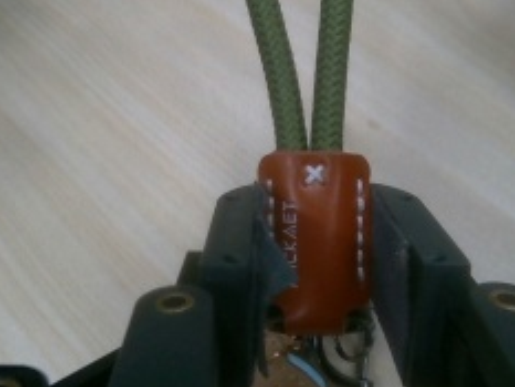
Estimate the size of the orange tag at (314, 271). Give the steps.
Real size ≈ 3.3 cm
Opposite edges: (314, 153), (314, 335)
Size in the image = 335 − 153 = 182 px
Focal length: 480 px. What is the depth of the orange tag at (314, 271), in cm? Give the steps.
Depth = focal length × real size / size in the image = 480 × 3.3 / 182 = 8.7 cm
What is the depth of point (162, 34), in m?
0.181
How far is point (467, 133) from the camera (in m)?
0.150
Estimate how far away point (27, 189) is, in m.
0.169
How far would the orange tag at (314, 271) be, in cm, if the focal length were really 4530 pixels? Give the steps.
Depth = focal length × real size / size in the image = 4530 × 3.3 / 182 = 82.1 cm
